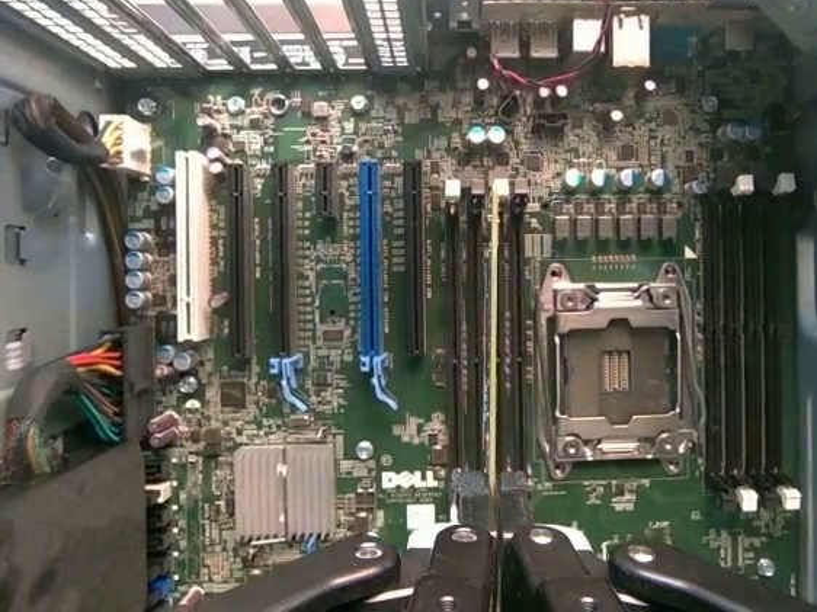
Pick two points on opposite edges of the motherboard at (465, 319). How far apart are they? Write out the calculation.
True size ≈ 30.8 cm
Opposite edges: (156, 326), (792, 312)
Size in pixels = √((792 − 156)² + (326 − 312)²) = 636 px
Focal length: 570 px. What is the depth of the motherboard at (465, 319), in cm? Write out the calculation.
Depth = focal length × true size / size in pixels = 570 × 30.8 / 636 = 27.6 cm
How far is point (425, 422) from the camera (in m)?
0.277
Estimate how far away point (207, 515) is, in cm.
27.2
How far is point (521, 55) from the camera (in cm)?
27.0
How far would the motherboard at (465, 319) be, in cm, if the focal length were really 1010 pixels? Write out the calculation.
Depth = focal length × true size / size in pixels = 1010 × 30.8 / 636 = 48.9 cm
